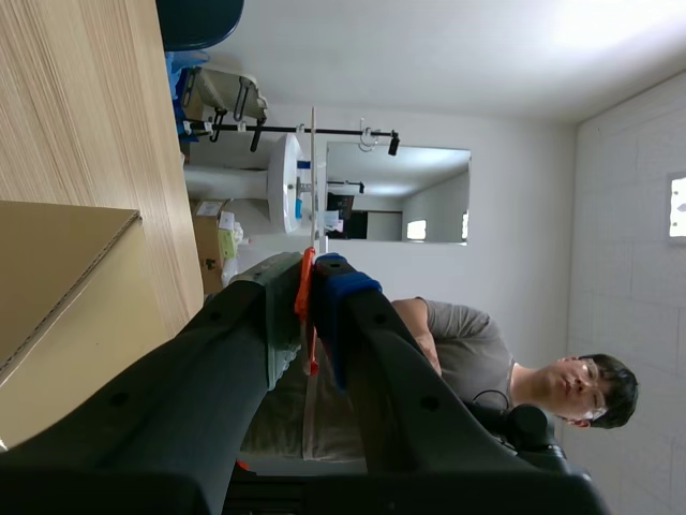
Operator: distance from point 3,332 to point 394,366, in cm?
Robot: About 10.8 cm.
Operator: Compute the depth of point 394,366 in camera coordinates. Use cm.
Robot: About 7.3 cm.
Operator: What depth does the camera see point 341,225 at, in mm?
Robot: About 2531 mm.
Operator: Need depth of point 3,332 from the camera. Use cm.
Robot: About 11.2 cm.
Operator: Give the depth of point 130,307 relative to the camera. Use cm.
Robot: About 16.6 cm.
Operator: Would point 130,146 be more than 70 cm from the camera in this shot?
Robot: No.
